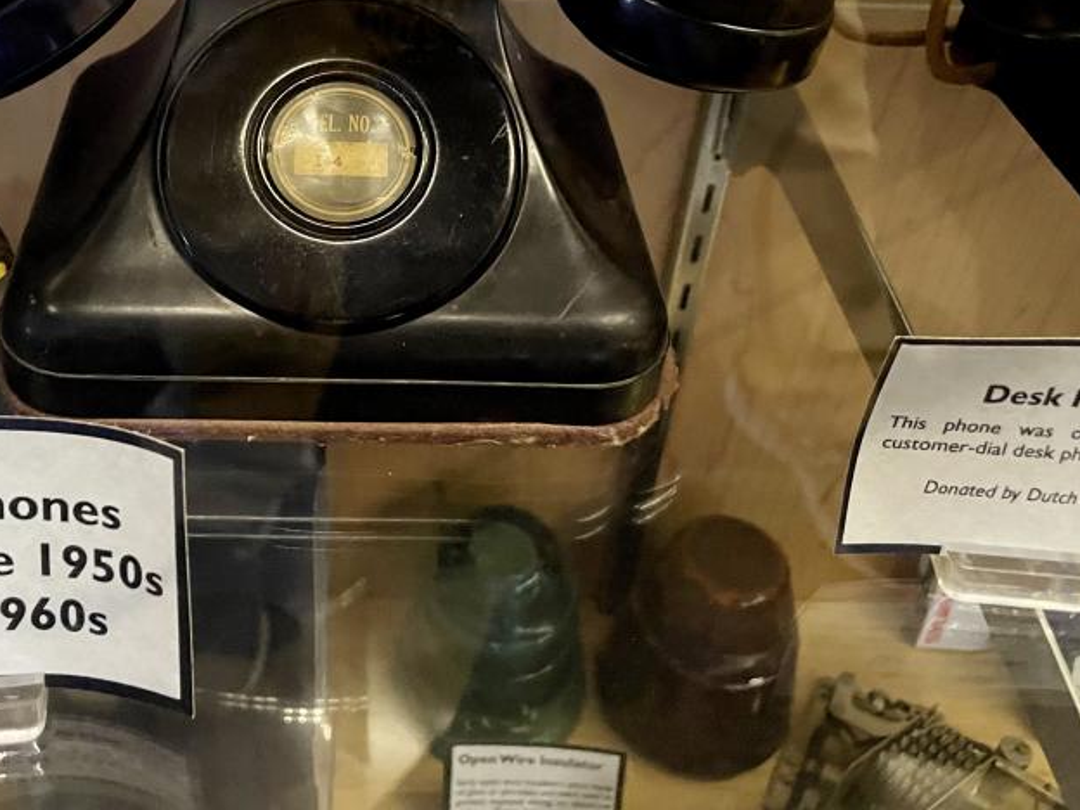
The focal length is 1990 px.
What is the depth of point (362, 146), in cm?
49.8
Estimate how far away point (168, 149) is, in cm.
50.3
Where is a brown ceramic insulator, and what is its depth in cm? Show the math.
Pixel: (707, 651)
Edge pixels: (682, 772), (727, 516)
Span in the image = √((727 − 682)² + (772 − 516)²) = 260 px
True span ≈ 7.5 cm
Depth = focal length × true span / span in the image = 1990 × 7.5 / 260 = 57.4 cm
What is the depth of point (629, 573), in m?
0.589
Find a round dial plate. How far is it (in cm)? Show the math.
Pixel: (341, 153)
Edge pixels: (263, 146), (417, 158)
Span in the image = √((417 − 263)² + (158 − 146)²) = 154 px
True span ≈ 3.9 cm
Depth = focal length × true span / span in the image = 1990 × 3.9 / 154 = 50.4 cm
